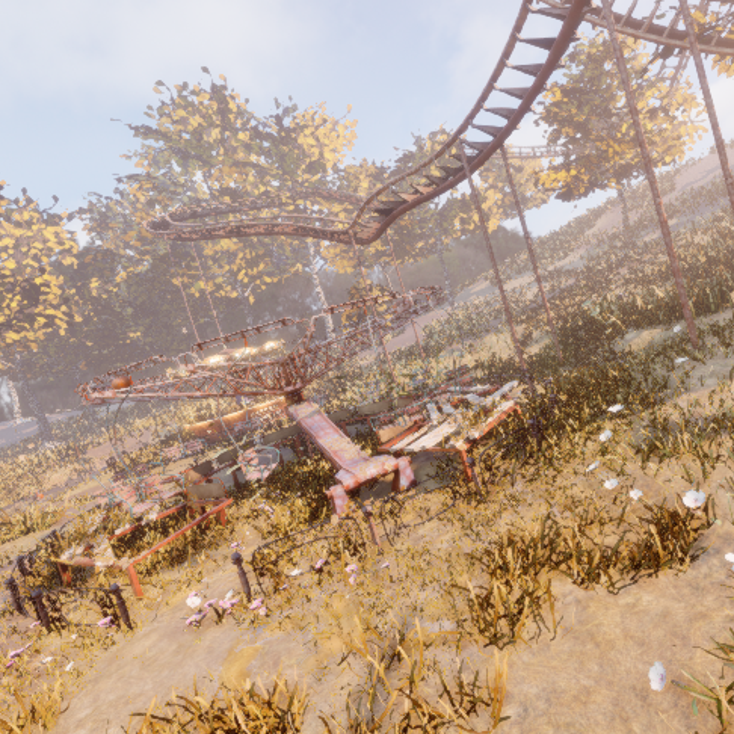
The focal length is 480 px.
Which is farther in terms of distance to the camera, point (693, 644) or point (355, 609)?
point (355, 609)

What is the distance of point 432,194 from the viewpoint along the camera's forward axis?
20506 mm

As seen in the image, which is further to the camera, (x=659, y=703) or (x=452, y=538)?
(x=452, y=538)

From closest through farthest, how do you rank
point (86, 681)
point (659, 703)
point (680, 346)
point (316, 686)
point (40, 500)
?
point (659, 703)
point (316, 686)
point (86, 681)
point (680, 346)
point (40, 500)

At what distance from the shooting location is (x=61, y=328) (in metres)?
75.3

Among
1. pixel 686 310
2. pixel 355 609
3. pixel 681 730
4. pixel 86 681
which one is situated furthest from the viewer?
pixel 686 310

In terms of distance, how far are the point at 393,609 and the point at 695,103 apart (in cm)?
3892

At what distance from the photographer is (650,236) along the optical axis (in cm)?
3796

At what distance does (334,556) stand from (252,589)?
1.31 metres

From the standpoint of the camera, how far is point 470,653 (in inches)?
185

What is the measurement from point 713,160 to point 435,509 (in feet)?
222

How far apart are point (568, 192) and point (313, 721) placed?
3678cm

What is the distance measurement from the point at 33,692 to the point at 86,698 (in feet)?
3.69

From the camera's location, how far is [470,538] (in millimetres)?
6806

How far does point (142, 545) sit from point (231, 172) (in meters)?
60.8

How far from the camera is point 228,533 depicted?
434 inches

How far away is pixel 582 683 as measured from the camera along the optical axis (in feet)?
13.0

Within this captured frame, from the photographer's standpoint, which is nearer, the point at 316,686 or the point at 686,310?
the point at 316,686

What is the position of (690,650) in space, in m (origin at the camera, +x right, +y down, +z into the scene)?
(2.73, 2.37, 3.89)

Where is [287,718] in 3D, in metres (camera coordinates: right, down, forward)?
(-0.67, 3.07, 4.37)

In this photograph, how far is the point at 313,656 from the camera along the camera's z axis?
5530mm

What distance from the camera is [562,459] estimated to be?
8700mm

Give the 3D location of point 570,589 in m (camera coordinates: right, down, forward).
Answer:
(2.26, 2.46, 5.23)
